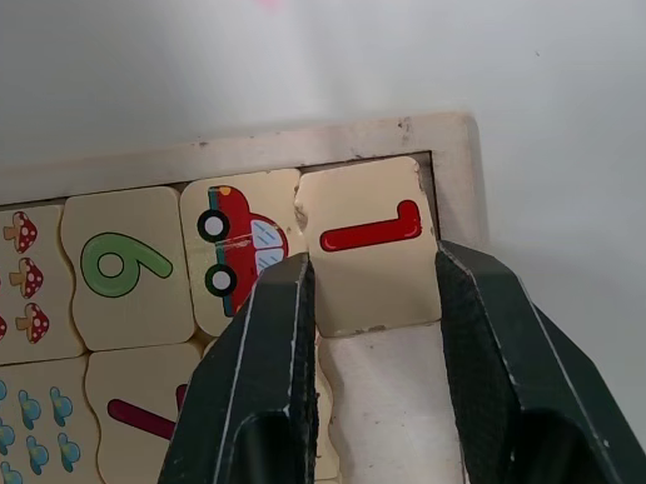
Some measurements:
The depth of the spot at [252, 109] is 4 inches.
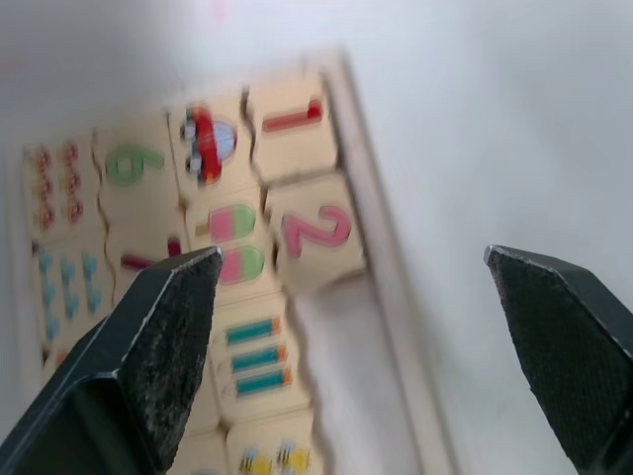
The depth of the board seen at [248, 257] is 5 inches.
